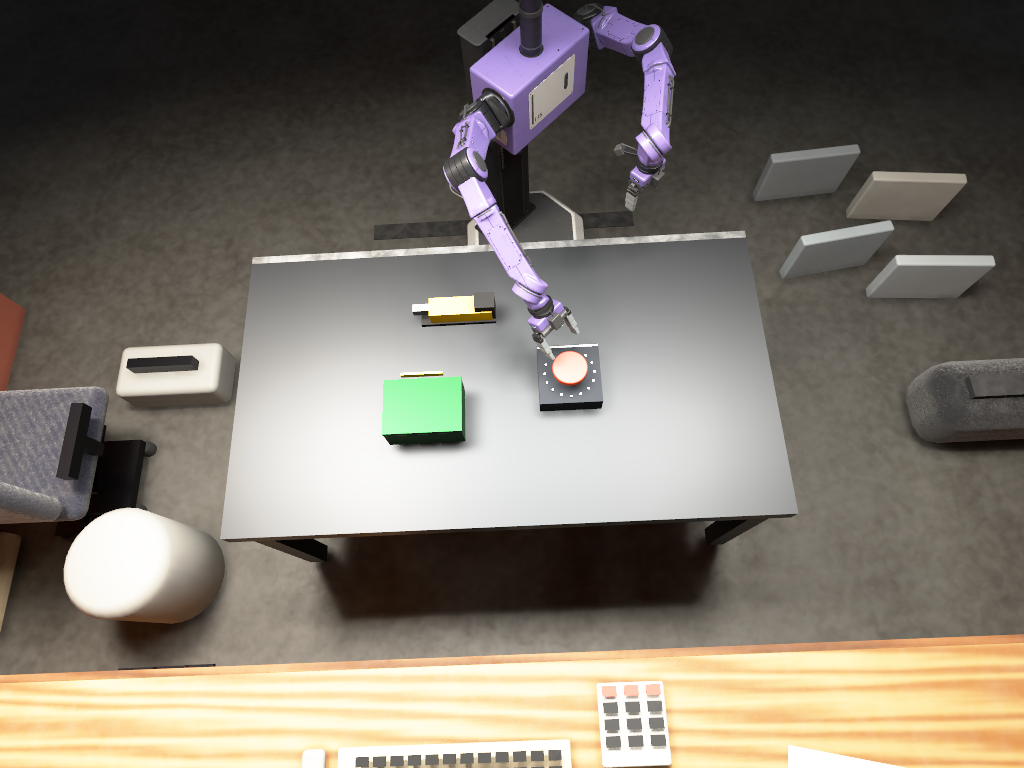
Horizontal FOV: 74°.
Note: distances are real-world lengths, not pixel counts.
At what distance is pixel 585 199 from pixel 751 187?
2.542 ft

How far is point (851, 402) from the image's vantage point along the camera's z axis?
277.9 cm

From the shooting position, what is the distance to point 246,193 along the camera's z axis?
3276 millimetres

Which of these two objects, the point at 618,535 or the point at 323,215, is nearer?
the point at 618,535

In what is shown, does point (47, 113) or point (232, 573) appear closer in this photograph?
point (232, 573)

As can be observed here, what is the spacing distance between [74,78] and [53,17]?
1.638 ft

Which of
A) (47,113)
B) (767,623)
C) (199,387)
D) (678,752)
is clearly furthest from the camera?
(47,113)

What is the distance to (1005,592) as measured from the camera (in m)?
2.495

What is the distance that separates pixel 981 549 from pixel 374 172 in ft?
9.916

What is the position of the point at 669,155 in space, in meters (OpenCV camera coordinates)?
(0.754, -1.094, 3.258)

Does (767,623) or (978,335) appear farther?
(978,335)

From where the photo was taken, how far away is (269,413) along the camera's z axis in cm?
202.7

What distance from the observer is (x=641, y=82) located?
11.240ft

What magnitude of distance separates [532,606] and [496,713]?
0.821 metres

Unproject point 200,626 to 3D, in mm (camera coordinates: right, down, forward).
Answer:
(-1174, 914, 2564)

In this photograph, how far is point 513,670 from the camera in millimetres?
1765

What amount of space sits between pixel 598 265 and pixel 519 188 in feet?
2.251

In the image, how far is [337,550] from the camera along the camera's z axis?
264.6 cm

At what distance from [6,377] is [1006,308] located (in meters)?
4.314

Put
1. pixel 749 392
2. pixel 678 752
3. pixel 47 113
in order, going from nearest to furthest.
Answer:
pixel 678 752
pixel 749 392
pixel 47 113

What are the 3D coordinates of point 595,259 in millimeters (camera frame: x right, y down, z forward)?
(267, -398, 2173)

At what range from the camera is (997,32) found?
345.1cm

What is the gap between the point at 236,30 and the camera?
366.6 centimetres
